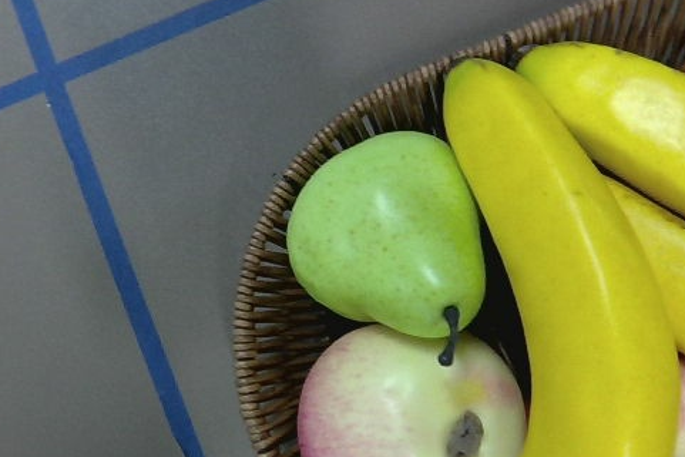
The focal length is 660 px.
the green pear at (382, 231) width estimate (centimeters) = 6.9
